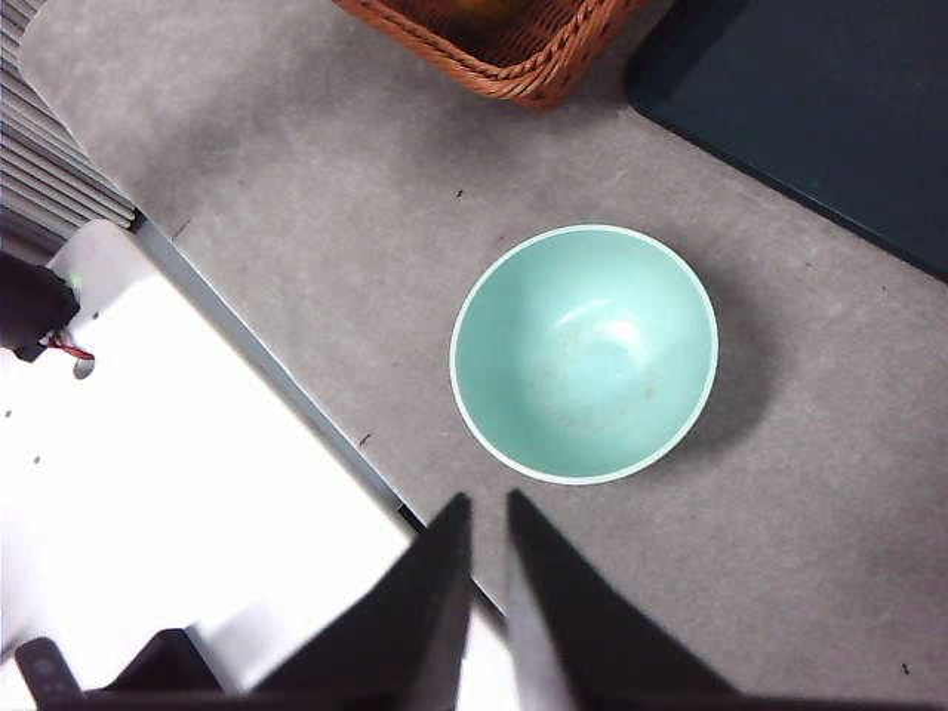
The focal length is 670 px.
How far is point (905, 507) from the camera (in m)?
0.285
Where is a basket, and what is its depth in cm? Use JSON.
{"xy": [514, 74], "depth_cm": 33.9}
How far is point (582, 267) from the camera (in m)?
0.339
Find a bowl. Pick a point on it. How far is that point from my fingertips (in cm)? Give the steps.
Where the fingertips would meet: pixel (490, 513), depth ~ 12.3 cm
Bowl: pixel (584, 339), depth ~ 35.0 cm
Forward = object depth - fingertip depth = 35.0 - 12.3 = 22.7 cm
Right of the fingertips ~ 5.1 cm
Down from the fingertips ~ -3.7 cm
Total distance = sqrt(forward**2 + right**2 + down**2) = sqrt(22.7**2 + 5.1**2 + (-3.7)**2) = 23.6 cm
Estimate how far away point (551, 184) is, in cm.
38.7
